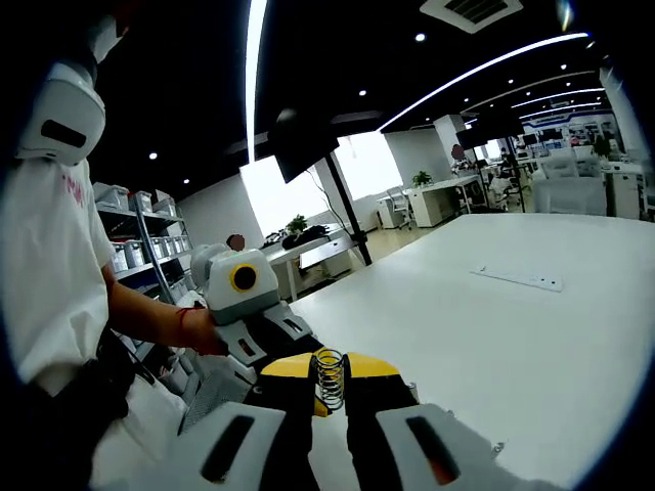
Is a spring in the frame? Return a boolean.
True
